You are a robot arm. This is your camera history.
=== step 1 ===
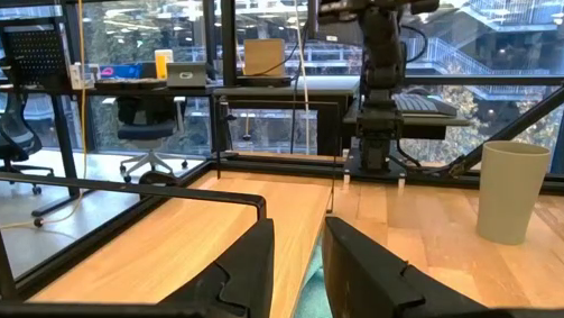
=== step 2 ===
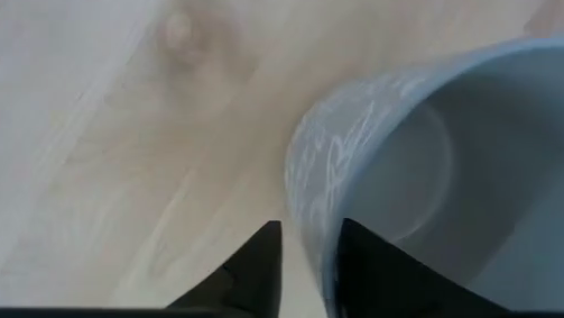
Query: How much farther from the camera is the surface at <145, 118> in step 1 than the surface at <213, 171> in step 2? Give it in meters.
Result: 3.22 m
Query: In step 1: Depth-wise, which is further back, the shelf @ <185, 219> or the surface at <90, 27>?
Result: the surface at <90, 27>
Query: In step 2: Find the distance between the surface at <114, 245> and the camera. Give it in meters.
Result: approx. 0.16 m
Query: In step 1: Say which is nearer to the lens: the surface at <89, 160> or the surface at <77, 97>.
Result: the surface at <77, 97>
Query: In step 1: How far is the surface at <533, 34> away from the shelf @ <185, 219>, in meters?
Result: approx. 3.16 m
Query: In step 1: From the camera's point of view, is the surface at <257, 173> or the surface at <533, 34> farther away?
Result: the surface at <533, 34>
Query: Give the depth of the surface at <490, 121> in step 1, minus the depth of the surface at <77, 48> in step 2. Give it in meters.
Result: 2.83 m
